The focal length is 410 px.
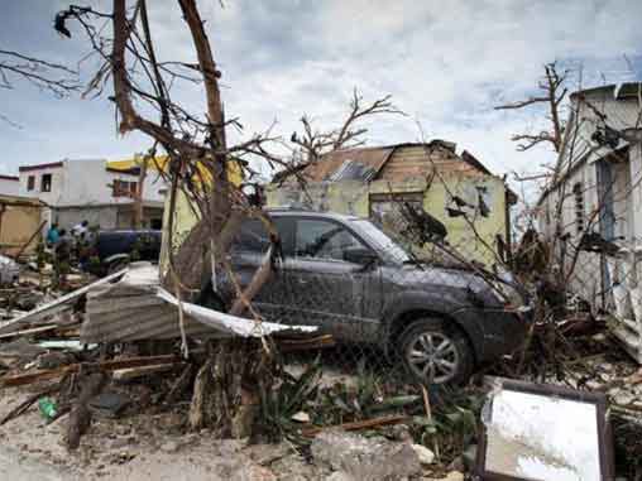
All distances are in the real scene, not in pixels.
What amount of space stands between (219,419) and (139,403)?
843 millimetres

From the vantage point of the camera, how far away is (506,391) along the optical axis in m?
2.13

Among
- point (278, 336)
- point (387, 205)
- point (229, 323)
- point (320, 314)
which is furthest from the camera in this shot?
point (387, 205)

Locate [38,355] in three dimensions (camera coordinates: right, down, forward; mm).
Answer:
(-3020, 1234, 4547)

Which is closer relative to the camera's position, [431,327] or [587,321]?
[587,321]

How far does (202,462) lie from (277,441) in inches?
19.6

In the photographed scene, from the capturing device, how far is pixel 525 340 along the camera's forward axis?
2594 millimetres

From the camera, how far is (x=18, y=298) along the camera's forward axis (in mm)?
8270

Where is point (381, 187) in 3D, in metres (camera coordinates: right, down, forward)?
(1.45, -1.28, 9.72)

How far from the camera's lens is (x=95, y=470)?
251 cm

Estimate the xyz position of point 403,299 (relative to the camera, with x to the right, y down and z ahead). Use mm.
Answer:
(844, 603, 4091)

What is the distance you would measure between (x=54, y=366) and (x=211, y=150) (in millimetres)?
3035

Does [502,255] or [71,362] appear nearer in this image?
[502,255]

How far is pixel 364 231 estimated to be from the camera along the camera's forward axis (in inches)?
184

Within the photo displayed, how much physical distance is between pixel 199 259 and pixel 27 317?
1808 millimetres

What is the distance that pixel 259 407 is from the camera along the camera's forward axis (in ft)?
9.56

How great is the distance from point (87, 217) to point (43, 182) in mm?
9252

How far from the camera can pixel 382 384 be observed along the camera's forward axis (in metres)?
3.60

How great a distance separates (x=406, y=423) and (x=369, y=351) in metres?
1.75

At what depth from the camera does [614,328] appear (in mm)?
5462

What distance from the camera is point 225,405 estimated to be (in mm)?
2892

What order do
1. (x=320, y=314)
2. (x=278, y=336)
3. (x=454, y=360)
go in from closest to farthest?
(x=278, y=336) → (x=454, y=360) → (x=320, y=314)

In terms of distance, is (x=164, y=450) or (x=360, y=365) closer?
(x=164, y=450)
